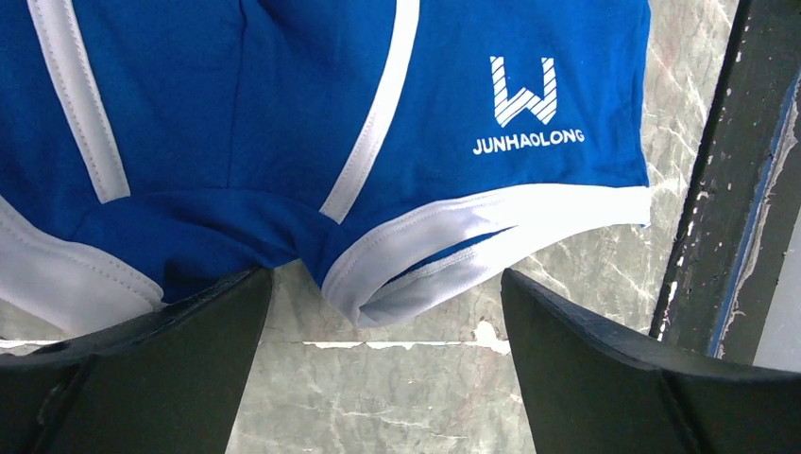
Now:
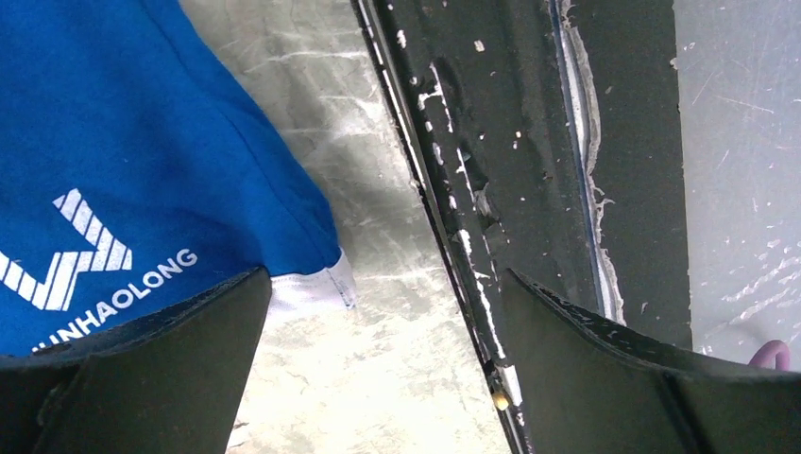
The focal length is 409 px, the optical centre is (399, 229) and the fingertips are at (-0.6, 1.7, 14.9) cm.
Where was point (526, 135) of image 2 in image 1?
[721, 247]
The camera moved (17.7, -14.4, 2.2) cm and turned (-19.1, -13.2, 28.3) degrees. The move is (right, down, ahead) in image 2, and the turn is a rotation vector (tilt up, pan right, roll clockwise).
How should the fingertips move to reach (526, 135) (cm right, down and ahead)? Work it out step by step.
Match in image 1: (721, 247)
Lens distortion: small
Corrected for the turn = (721, 247) rotated by (19.1, 13.2, -28.3) degrees = (885, -159)
Shift in x = 885 - 526 = 359 px
Pixels from centre = 885 - 399 = 486 px
Depth = (focal length * move right - pixels from centre * move ahead) / shift = (409 * 17.7 - 486 * 2.2) / 359 = (7239.3 - 1069.2) / 359 = 6170.1 / 359 = 17.2 cm
Right of the camera = (x - centre x) * depth / focal length = (526 - 399) * 17.2 / 409 = 5.3 cm
Down from the camera = (y - centre y) * depth / focal length = (135 - 229) * 17.2 / 409 = -4.0 cm
From the fingertips = (right, down, depth) - fingertips = (5.3, -4.0, 17.2) - (-0.6, 1.7, 14.9) = (5.9, -5.7, 2.3) cm
Would closing now pinch that exact spot? no
